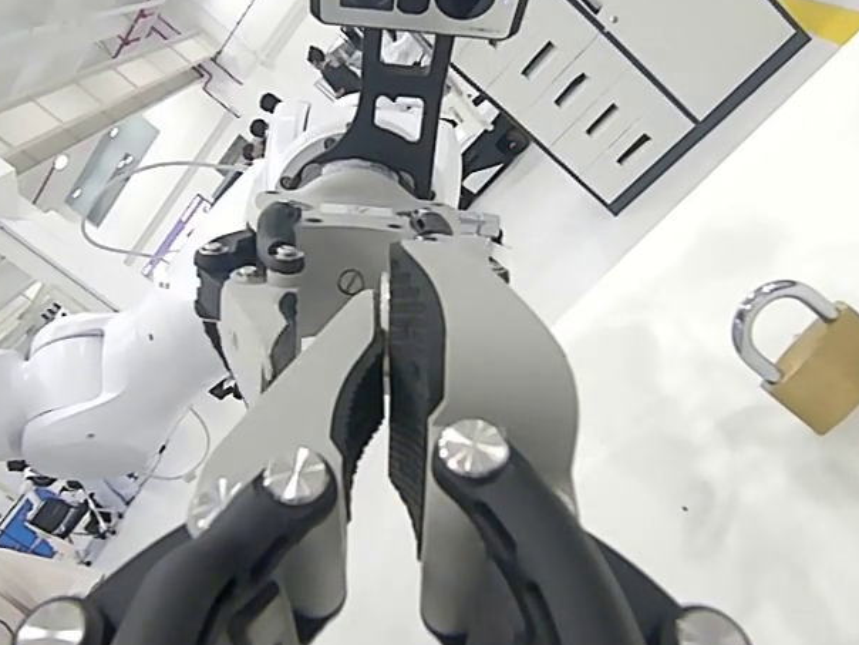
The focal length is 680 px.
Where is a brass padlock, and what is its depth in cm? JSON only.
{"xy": [836, 356], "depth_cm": 25.0}
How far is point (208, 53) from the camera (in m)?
5.912
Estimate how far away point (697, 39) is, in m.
2.010
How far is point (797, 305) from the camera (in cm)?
30.7
